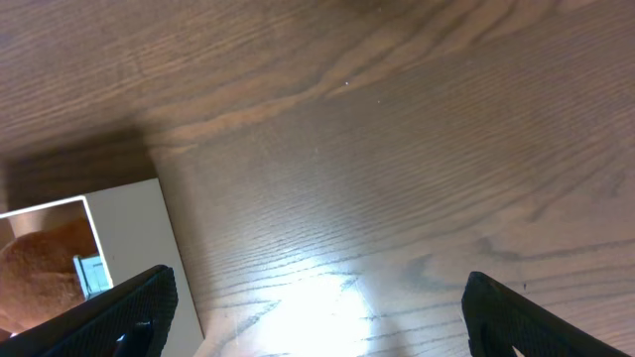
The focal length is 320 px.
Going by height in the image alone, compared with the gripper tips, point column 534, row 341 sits lower.
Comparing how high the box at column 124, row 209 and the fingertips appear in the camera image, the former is higher.
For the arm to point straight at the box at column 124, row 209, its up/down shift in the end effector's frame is 3.0 inches down.
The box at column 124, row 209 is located 10.2 inches from the end effector's fingertips.
